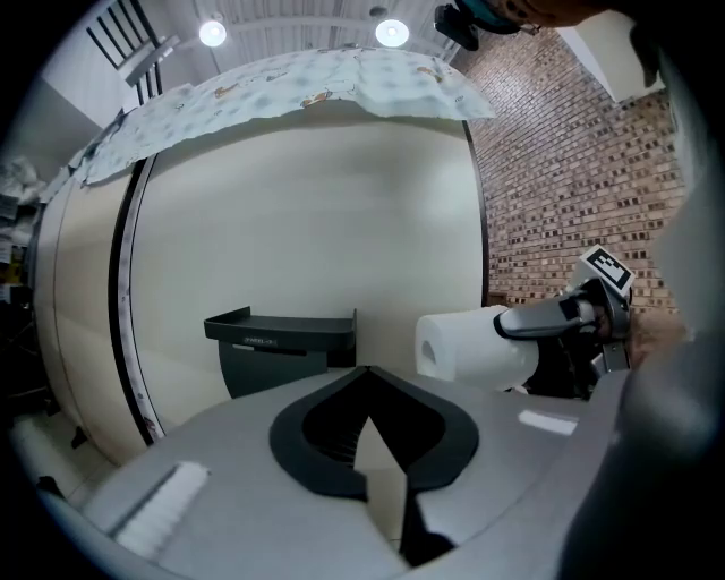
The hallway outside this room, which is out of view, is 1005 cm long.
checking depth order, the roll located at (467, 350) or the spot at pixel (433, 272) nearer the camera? the roll located at (467, 350)
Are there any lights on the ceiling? Yes, there are.
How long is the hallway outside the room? 1005 cm
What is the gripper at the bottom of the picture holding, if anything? Nothing that can be seen clearly
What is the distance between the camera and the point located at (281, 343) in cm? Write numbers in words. fifteen centimetres
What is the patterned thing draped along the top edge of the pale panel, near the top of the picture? It is a light-coloured cloth with a printed pattern.
